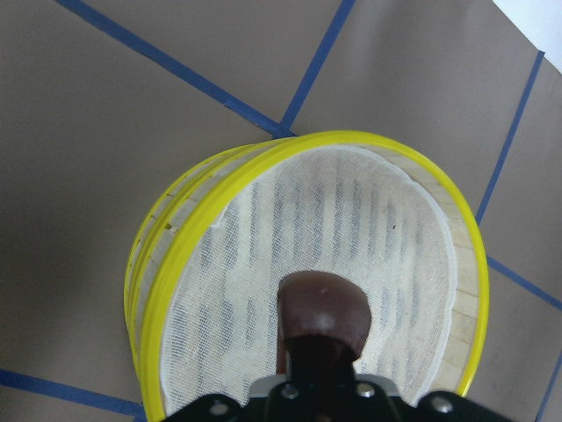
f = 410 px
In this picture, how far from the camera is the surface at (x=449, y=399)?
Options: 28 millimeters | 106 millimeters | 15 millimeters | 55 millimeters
106 millimeters
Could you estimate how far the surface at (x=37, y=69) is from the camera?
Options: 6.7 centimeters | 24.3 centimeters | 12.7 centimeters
24.3 centimeters
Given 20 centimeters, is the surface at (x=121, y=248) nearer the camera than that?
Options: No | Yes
No
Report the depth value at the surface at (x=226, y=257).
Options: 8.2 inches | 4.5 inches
8.2 inches
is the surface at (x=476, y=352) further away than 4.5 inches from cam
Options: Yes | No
Yes
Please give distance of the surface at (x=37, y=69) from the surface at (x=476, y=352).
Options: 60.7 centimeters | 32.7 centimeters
32.7 centimeters
